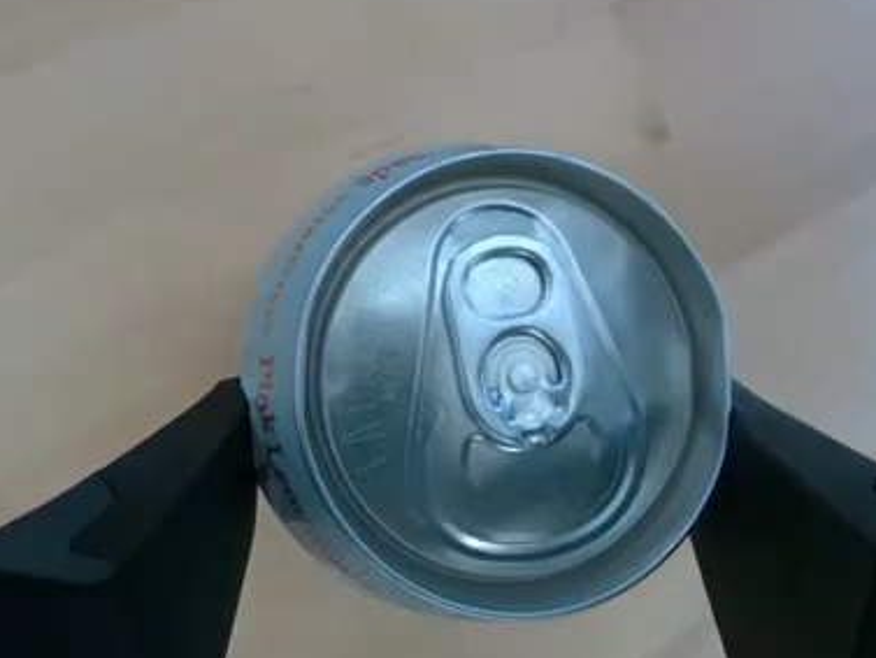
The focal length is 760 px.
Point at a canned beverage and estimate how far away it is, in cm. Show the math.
Position in the image: (489, 342)
Edges: (485, 147), (485, 617)
Span in pixels = 617 − 147 = 470 px
Physical span ≈ 5.3 cm
Distance = focal length × physical span ÷ span in pixels = 760 × 5.3 ÷ 470 = 8.6 cm
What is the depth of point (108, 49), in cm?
20.5
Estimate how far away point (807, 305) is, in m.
0.260
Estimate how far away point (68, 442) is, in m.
0.198
